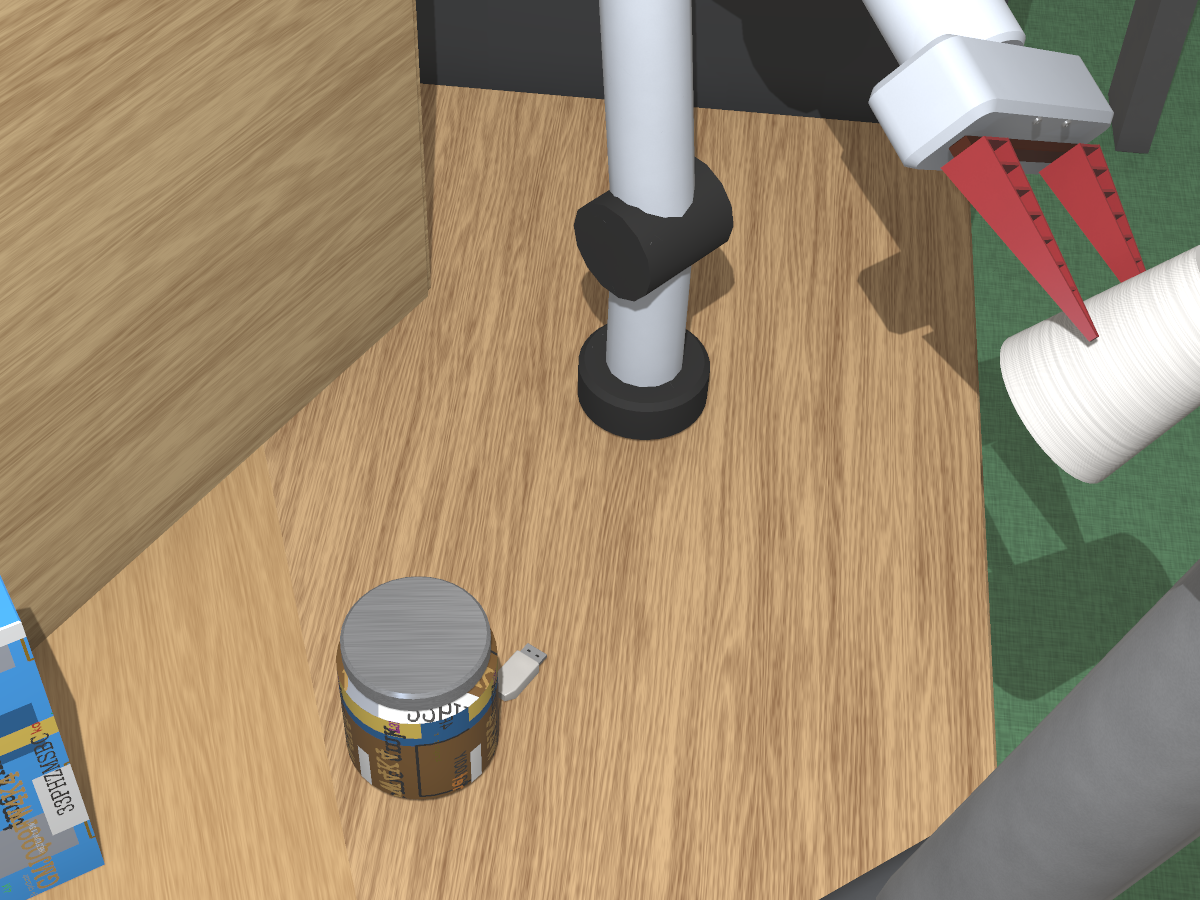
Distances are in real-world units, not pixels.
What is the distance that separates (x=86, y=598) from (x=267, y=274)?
0.222m

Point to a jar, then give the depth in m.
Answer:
(419,687), 0.966 m

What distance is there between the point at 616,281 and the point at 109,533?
0.337 meters

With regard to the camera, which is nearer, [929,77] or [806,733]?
[929,77]

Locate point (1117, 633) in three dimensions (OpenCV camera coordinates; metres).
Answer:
(0.568, 0.202, 2.051)

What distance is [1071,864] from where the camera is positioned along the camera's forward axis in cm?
60.8

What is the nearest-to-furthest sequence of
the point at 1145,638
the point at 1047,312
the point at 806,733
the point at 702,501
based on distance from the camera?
the point at 1145,638 → the point at 806,733 → the point at 702,501 → the point at 1047,312

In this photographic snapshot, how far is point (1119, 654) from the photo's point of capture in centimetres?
55.0

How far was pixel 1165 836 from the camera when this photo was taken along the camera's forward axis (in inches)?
22.51

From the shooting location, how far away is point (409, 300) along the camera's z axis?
128.2 cm

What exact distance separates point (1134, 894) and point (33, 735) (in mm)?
1273

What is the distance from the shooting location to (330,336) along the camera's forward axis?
3.989 feet

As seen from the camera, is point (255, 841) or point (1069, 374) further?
point (255, 841)

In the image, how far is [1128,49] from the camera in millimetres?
2568

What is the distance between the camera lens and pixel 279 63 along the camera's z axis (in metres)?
1.036

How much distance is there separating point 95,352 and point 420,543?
24.3cm

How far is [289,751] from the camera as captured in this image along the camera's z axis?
1056 mm

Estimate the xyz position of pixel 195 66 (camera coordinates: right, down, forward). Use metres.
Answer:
(-0.211, -0.200, 0.976)
